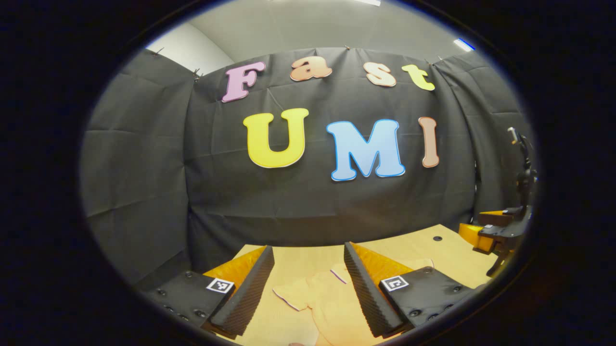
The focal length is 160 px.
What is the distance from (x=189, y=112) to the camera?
0.932 m

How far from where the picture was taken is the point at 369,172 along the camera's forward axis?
0.727 meters

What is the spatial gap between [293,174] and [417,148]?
0.719 meters

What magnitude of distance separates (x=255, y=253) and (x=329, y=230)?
665 millimetres

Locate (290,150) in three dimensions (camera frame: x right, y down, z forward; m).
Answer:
(-0.089, -0.152, 0.788)

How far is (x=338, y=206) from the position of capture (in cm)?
73.3

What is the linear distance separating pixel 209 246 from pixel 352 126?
4.027 ft

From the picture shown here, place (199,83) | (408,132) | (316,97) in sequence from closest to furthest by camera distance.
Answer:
(408,132) < (316,97) < (199,83)

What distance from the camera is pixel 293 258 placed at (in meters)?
0.610

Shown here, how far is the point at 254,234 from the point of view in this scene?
0.758 meters

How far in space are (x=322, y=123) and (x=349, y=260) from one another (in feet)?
2.555

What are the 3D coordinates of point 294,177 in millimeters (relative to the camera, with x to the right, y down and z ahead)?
(-65, 7, 763)

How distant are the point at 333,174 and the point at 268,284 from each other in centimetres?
62.7

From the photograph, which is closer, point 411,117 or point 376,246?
point 376,246

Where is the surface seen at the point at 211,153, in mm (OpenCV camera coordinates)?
(-616, -161, 831)

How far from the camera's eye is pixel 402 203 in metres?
0.703

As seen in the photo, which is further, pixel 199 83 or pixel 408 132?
pixel 199 83

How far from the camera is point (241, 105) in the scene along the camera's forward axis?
0.878 meters

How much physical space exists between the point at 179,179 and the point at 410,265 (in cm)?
139.1

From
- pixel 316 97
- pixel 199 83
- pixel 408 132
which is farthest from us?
pixel 199 83

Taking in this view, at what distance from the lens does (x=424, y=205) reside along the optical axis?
0.690 meters

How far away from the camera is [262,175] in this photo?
778mm

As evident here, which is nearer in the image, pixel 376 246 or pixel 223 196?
pixel 376 246
